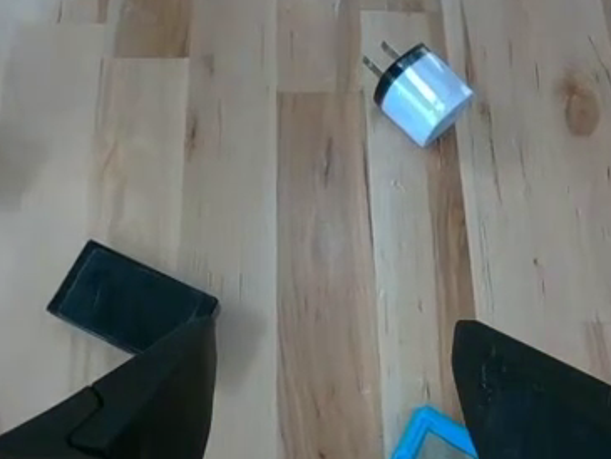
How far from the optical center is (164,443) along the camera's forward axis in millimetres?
66

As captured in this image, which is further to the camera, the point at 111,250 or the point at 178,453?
the point at 111,250

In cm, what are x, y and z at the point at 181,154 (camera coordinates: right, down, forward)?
(-5.9, -3.5, 25.8)

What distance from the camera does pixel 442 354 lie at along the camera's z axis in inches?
9.19

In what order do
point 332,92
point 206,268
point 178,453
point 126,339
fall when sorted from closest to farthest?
1. point 178,453
2. point 126,339
3. point 206,268
4. point 332,92

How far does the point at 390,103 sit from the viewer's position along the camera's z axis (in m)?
0.25

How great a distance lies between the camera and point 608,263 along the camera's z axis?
25.2 centimetres

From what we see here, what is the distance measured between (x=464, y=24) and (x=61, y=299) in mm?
241

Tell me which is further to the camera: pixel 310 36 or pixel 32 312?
pixel 310 36

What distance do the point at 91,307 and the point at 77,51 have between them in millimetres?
138

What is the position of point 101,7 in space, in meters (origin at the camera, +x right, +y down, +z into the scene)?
(-0.106, -0.115, 0.284)

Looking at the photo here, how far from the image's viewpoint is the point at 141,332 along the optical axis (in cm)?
21.3

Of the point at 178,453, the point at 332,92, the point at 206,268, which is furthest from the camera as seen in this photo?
the point at 332,92

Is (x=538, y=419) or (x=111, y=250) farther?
(x=111, y=250)

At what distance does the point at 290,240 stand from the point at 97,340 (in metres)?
0.09

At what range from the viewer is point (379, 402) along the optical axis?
0.23m

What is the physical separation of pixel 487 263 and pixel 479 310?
0.02m

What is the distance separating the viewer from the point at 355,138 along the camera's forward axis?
267 millimetres

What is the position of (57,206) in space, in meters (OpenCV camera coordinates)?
(-0.114, -0.010, 0.246)

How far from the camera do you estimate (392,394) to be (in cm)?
22.7

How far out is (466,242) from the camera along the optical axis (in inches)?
9.91

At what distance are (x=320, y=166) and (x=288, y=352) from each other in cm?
8.9

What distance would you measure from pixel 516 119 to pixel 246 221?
0.14 m
